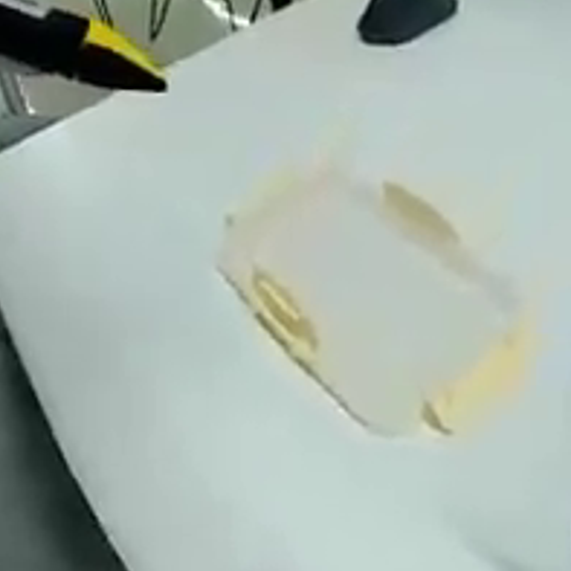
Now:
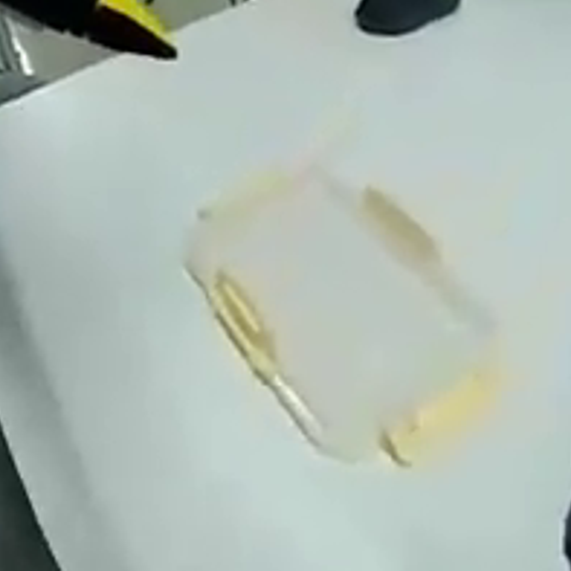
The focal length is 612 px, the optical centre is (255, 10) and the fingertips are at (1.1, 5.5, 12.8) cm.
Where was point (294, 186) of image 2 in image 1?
[313, 189]
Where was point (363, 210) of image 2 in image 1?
[384, 204]
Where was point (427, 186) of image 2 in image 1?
[439, 179]
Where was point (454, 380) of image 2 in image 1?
[486, 351]
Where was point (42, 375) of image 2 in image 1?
[90, 382]
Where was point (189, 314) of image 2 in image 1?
[227, 311]
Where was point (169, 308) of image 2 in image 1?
[208, 308]
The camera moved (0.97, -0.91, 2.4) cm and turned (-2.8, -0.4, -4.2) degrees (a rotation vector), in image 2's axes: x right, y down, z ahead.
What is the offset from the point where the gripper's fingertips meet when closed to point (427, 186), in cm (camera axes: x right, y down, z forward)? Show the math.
Same point in image 1: (439, 179)
Lens distortion: noticeable, but triangulation still works here
Corrected for the turn = (439, 179) rotated by (2.8, 0.4, 4.2) degrees = (430, 161)
Shift in y = 161 − 186 = -25 px
Pixels from centre = 161 − 10 = 151 px
Depth = (focal length × move down − pixels from centre × move ahead) / shift = (612 × (-0.91) − 151 × 2.4) / (-25) = (-556.92 − 362.4) / (-25) = -919.32 / (-25) = 36.8 cm
Right of the camera ≈ 11.0 cm
Down from the camera ≈ 11.3 cm
From the fingertips = (right, down, depth) − fingertips = (11.0, 11.3, 36.8) − (1.1, 5.5, 12.8) = (9.9, 5.8, 24.0) cm
Would closing now pinch that exact spot? no
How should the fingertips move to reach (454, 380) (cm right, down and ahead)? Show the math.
Same point in image 1: (486, 351)
Lens distortion: too large to triangulate
Estimated depth ≈ 23.8 cm
Right of the camera ≈ 9.3 cm
Down from the camera ≈ 17.4 cm
From the fingertips = (right, down, depth) − fingertips = (9.3, 17.4, 23.8) − (1.1, 5.5, 12.8) = (8.2, 11.9, 11.0) cm
Would closing now pinch that exact spot? no
